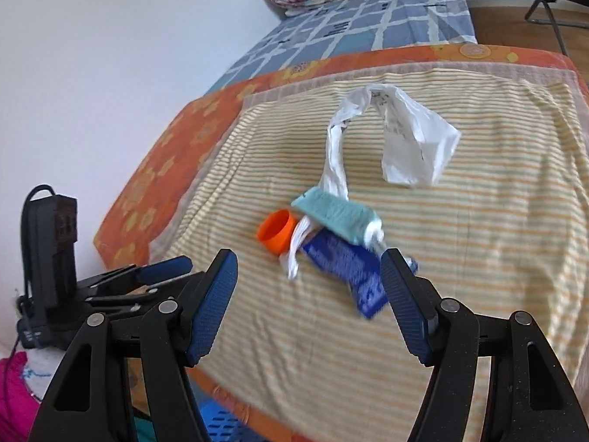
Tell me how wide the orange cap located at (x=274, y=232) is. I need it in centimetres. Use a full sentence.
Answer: The orange cap located at (x=274, y=232) has a width of 4.5 centimetres.
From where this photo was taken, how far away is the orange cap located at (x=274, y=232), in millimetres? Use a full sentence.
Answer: The range from the camera to the orange cap located at (x=274, y=232) is 284 millimetres.
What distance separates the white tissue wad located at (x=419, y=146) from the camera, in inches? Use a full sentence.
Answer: In this image, the depth of the white tissue wad located at (x=419, y=146) is roughly 8.6 inches.
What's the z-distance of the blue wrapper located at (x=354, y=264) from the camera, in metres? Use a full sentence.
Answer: The estimated depth of the blue wrapper located at (x=354, y=264) from the camera is 0.221 metres.
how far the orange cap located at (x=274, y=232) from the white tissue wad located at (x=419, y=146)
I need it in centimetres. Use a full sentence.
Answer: The distance of the orange cap located at (x=274, y=232) from the white tissue wad located at (x=419, y=146) is about 17.1 centimetres.
